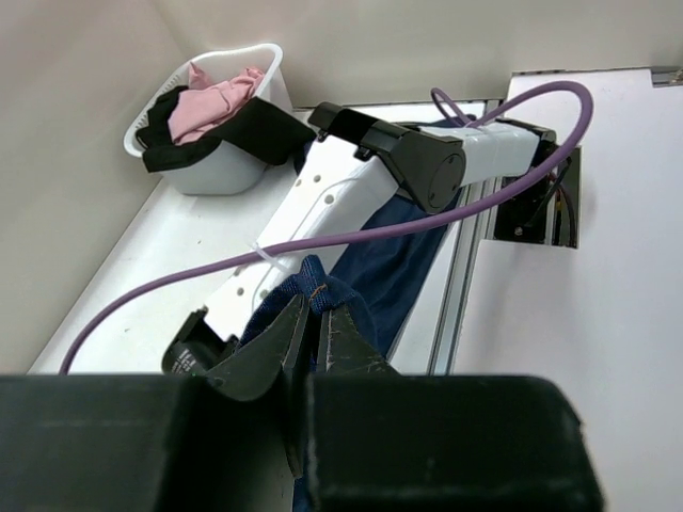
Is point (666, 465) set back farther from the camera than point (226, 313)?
yes
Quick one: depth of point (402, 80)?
about 891 mm
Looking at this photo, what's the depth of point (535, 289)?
about 561 mm
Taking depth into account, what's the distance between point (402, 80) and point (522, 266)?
about 510 mm
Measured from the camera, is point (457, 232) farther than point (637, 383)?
yes
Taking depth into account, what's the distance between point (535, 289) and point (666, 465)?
about 229 mm
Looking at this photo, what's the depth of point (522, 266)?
about 586 mm
